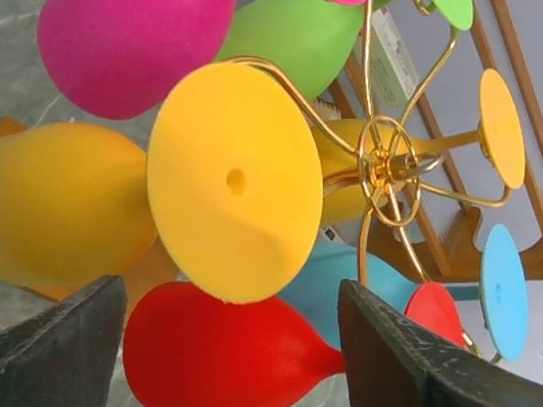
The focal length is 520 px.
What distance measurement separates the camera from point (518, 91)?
1.883ft

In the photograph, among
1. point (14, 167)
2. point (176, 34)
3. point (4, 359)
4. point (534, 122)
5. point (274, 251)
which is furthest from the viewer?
point (534, 122)

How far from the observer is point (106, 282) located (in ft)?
0.439

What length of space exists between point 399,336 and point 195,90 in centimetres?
9.1

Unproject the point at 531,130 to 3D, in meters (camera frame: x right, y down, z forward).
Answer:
(0.291, -0.082, 0.595)

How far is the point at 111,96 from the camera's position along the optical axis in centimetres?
27.9

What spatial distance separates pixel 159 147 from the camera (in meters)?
0.141

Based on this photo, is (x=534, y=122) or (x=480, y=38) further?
(x=534, y=122)

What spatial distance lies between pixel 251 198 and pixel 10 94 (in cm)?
36.3

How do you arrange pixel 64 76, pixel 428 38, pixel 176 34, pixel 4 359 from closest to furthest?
pixel 4 359 < pixel 176 34 < pixel 64 76 < pixel 428 38

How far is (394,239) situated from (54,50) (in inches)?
24.36

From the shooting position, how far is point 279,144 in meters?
0.176

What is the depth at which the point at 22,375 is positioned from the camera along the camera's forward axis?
0.082 metres

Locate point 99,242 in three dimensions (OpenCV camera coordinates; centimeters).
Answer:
(-6.9, 1.6, 20.8)

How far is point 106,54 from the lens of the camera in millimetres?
258

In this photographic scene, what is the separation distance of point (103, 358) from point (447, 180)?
68.3 cm

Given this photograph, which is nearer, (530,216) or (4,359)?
(4,359)

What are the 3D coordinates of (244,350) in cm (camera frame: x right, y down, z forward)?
(-1.3, 7.2, 25.3)

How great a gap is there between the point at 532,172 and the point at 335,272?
33.4 cm

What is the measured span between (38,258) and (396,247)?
0.634 metres

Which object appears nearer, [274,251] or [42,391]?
[42,391]

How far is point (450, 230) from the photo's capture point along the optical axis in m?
0.756

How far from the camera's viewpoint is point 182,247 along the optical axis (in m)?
0.144
